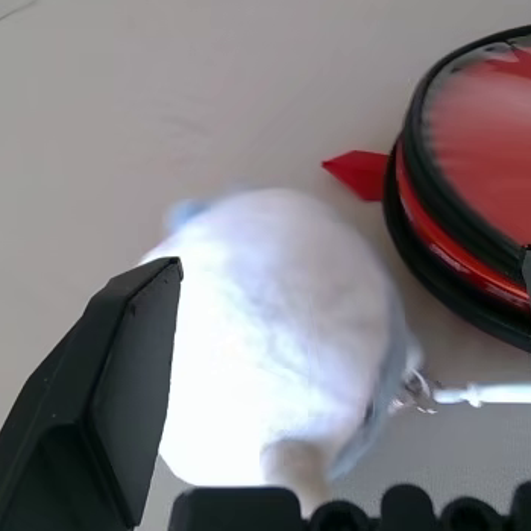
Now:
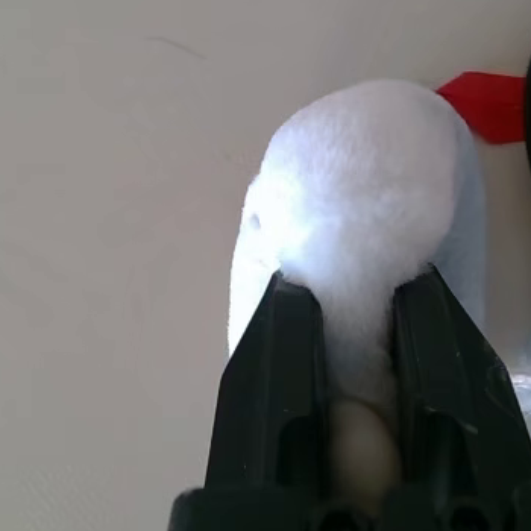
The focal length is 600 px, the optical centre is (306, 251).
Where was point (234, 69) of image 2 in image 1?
[191, 151]
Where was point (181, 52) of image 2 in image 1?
[150, 137]
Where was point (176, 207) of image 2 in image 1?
[133, 253]
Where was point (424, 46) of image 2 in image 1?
[341, 141]
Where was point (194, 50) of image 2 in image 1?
[161, 136]
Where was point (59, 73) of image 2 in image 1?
[48, 149]
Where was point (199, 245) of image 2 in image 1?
hidden
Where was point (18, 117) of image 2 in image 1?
[10, 181]
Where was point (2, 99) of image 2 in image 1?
out of view
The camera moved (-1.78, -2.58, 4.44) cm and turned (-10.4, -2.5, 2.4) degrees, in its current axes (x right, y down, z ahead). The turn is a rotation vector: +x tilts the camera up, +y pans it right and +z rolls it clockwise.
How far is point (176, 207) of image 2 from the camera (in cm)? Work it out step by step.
Same point in image 1: (133, 253)
Lens distortion: small
Without the rotation = (133, 253) rotated by (10.4, 2.5, -2.4) degrees = (157, 150)
Shift in y = 150 - 207 = -57 px
Pixels from centre = 150 - 251 = -101 px
Depth = (focal length × move down - pixels from centre × move ahead) / shift = (600 × (-2.58) - (-101) × 4.44) / (-57) = (-1548 - (-448.44)) / (-57) = -1099.56 / (-57) = 19.3 cm
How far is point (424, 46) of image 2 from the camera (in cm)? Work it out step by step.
Same point in image 1: (341, 141)
Lens distortion: small
Without the rotation = (341, 141) rotated by (10.4, 2.5, -2.4) degrees = (363, 21)
Shift in x = 363 - 424 = -61 px
Pixels from centre = 363 - 306 = 57 px
Depth = (focal length × move right - pixels from centre × move ahead) / shift = (600 × (-1.78) - 57 × 4.44) / (-61) = (-1068 - 253.08) / (-61) = -1321.08 / (-61) = 21.7 cm
